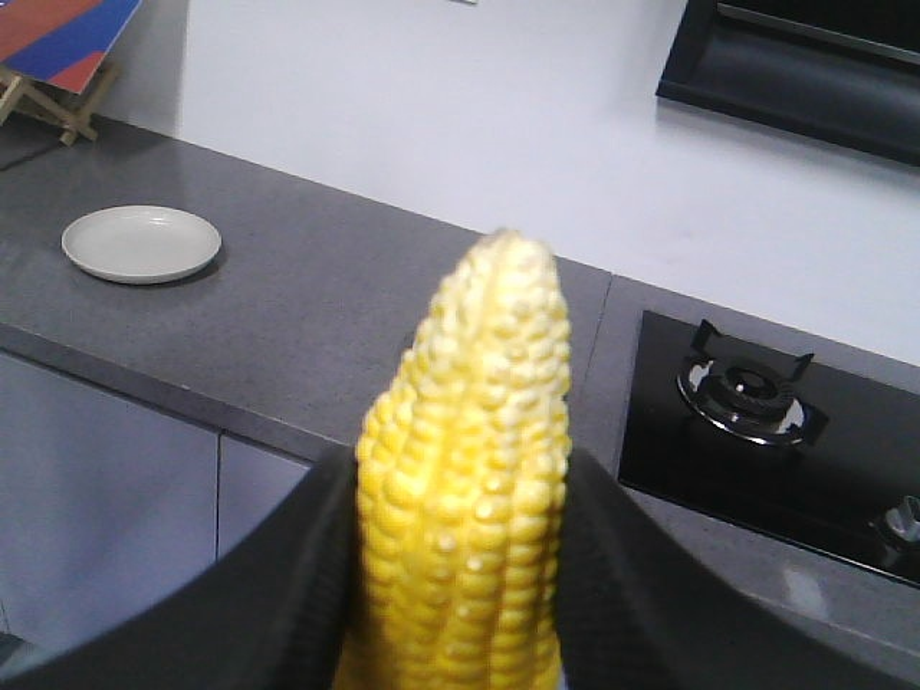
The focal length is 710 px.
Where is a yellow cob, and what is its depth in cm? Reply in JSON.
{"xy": [465, 444], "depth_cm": 10.5}
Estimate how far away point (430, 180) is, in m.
1.22
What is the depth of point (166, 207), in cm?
104.7
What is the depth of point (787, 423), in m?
0.91
